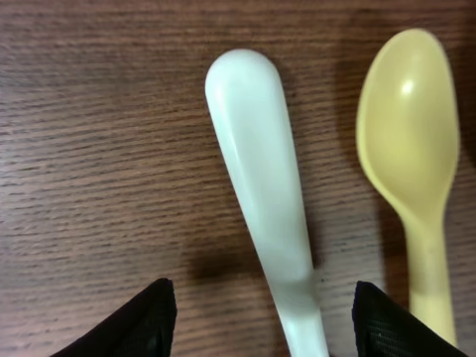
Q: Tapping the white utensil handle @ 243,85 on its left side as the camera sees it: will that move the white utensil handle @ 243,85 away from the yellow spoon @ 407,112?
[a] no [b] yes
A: a
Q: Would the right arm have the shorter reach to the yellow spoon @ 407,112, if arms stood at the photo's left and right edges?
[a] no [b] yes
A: b
